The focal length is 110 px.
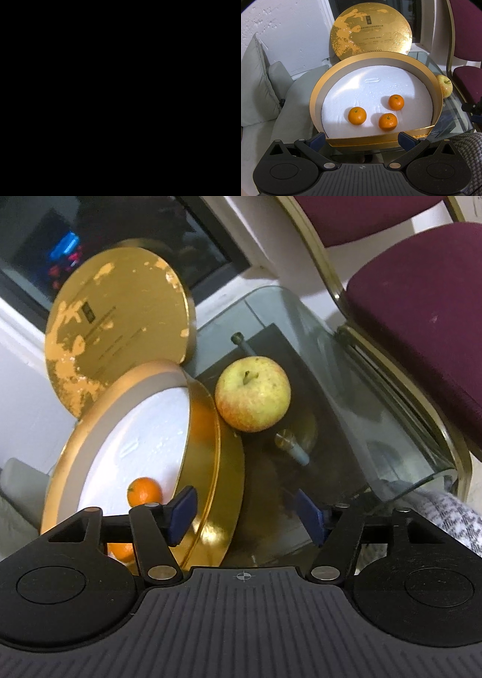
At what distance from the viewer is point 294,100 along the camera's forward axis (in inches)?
15.61

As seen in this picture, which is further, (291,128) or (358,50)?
(358,50)

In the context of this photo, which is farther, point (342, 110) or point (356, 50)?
point (356, 50)

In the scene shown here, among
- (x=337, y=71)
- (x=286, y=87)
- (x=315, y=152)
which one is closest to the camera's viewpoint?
(x=315, y=152)

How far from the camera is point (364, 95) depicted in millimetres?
351

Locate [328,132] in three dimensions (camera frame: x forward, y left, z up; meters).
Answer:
(0.295, 0.097, -0.074)

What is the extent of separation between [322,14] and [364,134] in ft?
1.654

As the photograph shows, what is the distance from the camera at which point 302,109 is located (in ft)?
1.179

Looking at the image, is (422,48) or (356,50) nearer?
(356,50)

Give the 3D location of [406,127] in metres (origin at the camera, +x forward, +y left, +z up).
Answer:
(0.264, -0.109, -0.055)

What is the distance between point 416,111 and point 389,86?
12.2 centimetres

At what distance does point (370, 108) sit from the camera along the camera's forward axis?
318 millimetres

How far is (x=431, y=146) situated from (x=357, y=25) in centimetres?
50.4

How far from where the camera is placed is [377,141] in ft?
0.715

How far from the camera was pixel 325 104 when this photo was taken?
0.359m

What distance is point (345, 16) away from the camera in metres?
0.387

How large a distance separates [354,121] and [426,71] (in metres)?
0.263

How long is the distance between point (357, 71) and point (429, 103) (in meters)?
0.286

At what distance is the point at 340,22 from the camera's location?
39.7 centimetres

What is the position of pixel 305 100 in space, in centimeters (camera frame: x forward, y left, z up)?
(38.0, 21.7, 2.1)

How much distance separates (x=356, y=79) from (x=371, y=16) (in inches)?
12.12

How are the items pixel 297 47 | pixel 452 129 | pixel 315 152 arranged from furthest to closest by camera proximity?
pixel 297 47 > pixel 452 129 > pixel 315 152

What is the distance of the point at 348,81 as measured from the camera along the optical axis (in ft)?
1.326
